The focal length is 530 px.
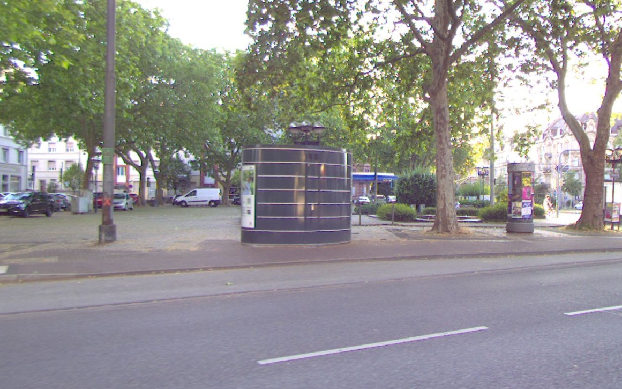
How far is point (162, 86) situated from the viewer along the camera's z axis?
132 feet

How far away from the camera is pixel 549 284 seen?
9.05 m

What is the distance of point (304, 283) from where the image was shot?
977cm

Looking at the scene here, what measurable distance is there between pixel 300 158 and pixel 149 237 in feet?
16.9

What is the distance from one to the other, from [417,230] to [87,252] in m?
10.9

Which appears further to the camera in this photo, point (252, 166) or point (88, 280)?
point (252, 166)

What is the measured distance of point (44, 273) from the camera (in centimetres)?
1088

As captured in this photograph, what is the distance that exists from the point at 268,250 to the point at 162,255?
2586 mm

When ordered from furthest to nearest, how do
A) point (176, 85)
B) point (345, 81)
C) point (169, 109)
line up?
point (176, 85)
point (169, 109)
point (345, 81)

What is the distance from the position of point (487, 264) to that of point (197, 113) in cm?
3643

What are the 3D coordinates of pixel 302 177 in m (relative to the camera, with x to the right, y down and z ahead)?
(-0.20, -0.47, 14.92)

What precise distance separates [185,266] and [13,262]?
3.33 m

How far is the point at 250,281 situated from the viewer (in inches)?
388

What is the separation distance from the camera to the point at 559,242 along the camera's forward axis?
16.0 meters

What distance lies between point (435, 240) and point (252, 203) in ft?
18.6

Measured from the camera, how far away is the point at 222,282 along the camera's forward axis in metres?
9.82

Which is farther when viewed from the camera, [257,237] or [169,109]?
[169,109]

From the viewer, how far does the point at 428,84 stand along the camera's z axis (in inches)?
763

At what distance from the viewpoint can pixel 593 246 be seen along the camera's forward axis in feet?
51.7

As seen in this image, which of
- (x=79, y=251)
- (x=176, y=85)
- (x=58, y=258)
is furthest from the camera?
(x=176, y=85)

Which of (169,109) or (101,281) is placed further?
(169,109)

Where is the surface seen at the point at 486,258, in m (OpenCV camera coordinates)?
(4.50, 1.57, 13.16)

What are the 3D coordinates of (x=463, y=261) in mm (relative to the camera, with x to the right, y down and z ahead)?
(3694, 1556, 12518)
